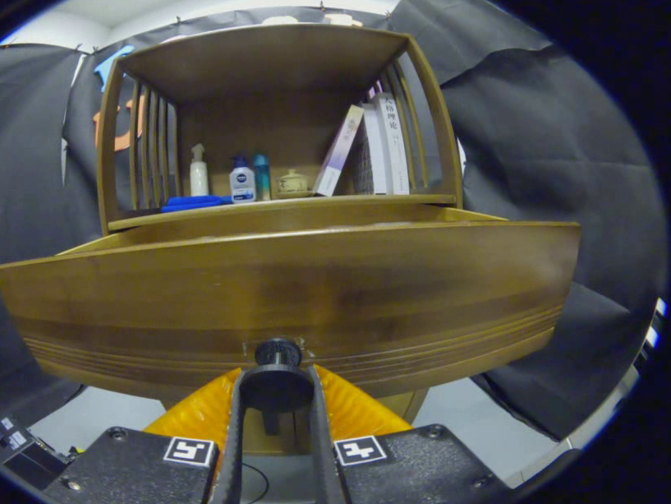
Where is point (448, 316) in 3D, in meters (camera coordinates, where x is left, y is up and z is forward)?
(-0.075, -0.046, 0.155)

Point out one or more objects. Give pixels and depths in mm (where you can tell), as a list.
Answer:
- shelf (282, 205): 333 mm
- cabinet (273, 72): 478 mm
- drawer knob (276, 376)

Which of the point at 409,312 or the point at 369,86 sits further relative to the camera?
the point at 369,86

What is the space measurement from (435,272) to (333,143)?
540 mm

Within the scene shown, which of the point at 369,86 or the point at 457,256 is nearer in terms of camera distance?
the point at 457,256

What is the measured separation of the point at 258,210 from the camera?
33.0 centimetres

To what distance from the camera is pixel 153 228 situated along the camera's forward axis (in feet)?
1.03

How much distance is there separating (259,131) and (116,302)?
656mm

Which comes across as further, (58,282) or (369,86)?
(369,86)

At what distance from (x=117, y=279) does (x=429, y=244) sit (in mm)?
174

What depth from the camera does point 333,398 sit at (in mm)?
101

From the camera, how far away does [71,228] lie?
2.427 ft

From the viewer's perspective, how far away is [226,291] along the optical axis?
0.405 ft

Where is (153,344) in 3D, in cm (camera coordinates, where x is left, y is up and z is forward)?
(10.6, -6.4, 12.0)

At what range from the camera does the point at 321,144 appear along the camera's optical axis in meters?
0.66

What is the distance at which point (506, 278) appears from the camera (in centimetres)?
16.1

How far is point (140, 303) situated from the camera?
113mm

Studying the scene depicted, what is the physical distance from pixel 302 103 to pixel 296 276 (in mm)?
704
